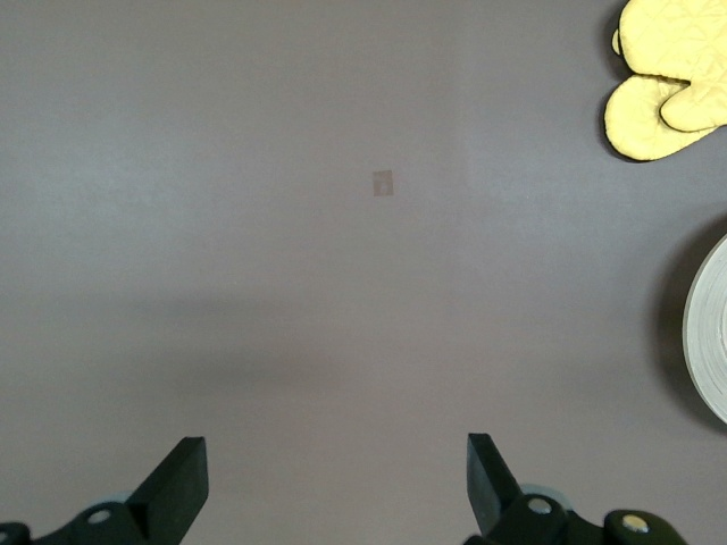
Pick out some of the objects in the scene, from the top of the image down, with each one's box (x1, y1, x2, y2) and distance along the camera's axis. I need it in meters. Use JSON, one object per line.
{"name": "yellow oven mitt", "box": [613, 0, 727, 132], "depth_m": 0.481}
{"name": "yellow oven mitt", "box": [604, 75, 715, 161], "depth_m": 0.503}

